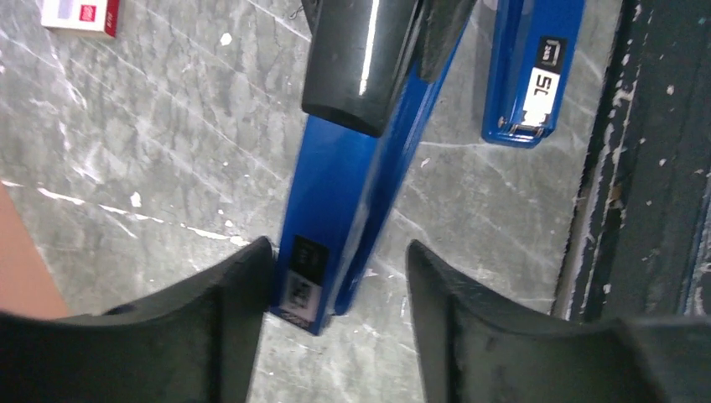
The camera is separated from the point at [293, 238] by 11.4 cm.
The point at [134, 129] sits 22.0 cm from the camera.
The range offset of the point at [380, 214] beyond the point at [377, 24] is 5.2 cm.
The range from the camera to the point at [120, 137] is 22.1 cm.
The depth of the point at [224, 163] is 21.7 cm.
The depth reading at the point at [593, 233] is 20.5 cm.
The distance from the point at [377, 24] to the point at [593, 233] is 18.7 cm.
